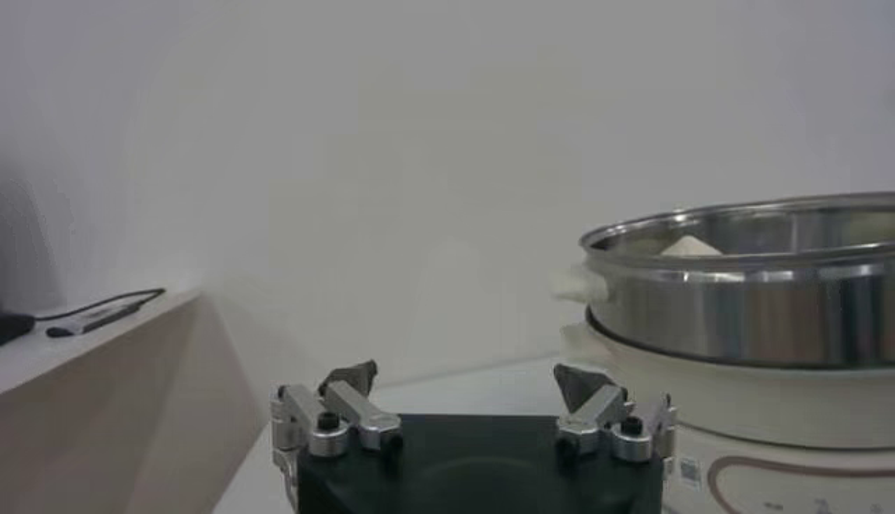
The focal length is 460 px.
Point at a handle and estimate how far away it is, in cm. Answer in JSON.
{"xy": [579, 287], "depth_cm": 38.7}
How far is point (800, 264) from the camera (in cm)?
27.4
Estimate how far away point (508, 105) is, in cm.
65.4
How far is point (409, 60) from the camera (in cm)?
63.8
